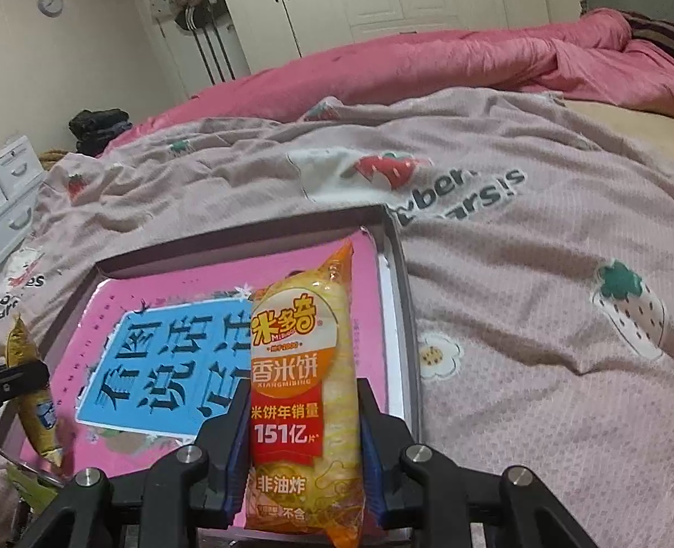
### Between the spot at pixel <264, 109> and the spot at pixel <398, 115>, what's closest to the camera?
The spot at pixel <398, 115>

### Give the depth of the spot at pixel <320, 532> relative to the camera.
Around 0.078 m

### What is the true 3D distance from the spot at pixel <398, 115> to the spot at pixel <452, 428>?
Around 0.419 m

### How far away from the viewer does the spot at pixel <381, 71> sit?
Around 0.582 m

